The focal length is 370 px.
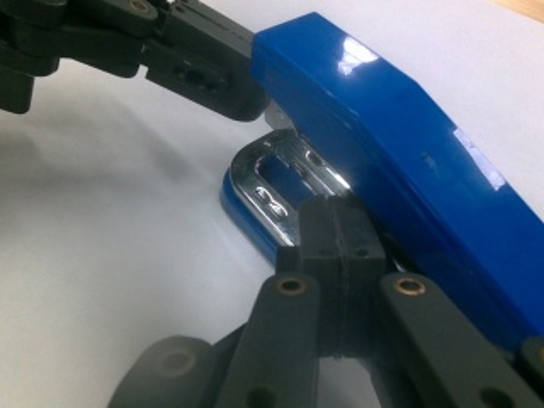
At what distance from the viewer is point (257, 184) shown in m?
0.121

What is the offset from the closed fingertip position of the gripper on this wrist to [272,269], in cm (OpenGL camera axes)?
(-1.5, -1.5, -0.9)

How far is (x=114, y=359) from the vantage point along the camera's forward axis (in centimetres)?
10.6

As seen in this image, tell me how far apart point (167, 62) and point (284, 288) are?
0.077 m

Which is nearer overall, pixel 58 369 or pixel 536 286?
pixel 536 286

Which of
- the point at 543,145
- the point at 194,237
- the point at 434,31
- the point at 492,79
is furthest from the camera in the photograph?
the point at 434,31

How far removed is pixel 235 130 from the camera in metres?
0.160

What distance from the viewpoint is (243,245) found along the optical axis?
0.127 meters

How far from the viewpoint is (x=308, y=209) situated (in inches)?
3.48

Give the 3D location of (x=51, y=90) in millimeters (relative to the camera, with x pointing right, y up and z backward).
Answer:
(-104, 54, -180)

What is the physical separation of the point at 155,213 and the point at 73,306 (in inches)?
1.54

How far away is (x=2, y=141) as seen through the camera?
0.524ft

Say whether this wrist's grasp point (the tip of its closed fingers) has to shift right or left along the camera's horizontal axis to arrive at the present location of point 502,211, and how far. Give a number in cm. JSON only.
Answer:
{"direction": "right", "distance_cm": 3.5}

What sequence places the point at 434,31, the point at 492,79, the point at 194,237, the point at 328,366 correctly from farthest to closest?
the point at 434,31 → the point at 492,79 → the point at 194,237 → the point at 328,366

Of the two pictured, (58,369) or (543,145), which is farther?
(543,145)

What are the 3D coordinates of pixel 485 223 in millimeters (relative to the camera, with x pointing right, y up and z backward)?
(46, -4, -77)

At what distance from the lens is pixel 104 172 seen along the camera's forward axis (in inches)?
5.82

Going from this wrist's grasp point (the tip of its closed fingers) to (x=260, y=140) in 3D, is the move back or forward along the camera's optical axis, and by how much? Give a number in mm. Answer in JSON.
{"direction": "forward", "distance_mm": 20}

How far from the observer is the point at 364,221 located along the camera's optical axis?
80 mm

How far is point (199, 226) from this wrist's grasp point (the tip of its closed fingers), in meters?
0.045

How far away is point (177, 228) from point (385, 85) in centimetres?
8.3

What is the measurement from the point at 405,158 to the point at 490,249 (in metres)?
0.026

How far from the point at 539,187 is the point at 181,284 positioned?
0.139m

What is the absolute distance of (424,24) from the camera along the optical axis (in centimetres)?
21.1

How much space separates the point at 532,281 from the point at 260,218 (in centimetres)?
7.4

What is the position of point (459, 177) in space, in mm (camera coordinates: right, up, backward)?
(42, 6, -80)

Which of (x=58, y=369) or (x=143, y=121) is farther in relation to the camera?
(x=143, y=121)
